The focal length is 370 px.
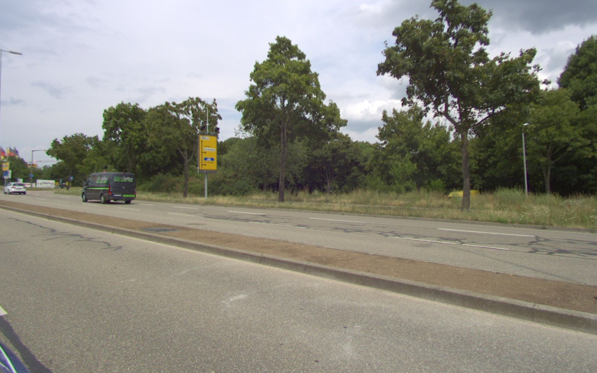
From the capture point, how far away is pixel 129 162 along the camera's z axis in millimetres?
41402

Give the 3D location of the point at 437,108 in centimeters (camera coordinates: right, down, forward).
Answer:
(668, -366, 1763)

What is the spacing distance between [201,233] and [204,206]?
17254 mm

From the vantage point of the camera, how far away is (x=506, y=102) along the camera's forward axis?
601 inches

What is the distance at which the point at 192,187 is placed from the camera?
4365cm

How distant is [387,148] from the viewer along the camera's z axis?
44151 mm

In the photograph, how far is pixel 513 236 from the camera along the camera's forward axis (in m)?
12.1

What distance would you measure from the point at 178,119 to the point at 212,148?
13.6 feet

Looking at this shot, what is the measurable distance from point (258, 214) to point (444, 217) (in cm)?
1051

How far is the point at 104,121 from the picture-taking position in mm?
38885

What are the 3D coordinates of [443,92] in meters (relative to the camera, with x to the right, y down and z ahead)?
(6.69, -4.19, 16.89)

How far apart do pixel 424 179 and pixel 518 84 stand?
79.4ft

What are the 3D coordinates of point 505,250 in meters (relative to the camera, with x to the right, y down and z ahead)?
(4.95, 1.48, 8.91)

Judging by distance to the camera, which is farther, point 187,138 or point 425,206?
point 187,138

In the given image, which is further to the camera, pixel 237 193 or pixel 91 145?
pixel 91 145

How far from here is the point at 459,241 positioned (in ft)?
34.8

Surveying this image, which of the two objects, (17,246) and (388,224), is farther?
(388,224)

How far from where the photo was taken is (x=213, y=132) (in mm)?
32674

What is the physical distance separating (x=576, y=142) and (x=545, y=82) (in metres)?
18.9

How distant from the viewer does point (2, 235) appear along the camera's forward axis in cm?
1140

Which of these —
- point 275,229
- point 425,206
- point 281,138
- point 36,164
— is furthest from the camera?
point 36,164

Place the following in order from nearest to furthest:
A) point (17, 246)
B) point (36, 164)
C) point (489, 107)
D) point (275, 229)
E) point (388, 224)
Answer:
1. point (17, 246)
2. point (275, 229)
3. point (388, 224)
4. point (489, 107)
5. point (36, 164)

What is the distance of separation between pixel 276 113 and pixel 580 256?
22413 millimetres
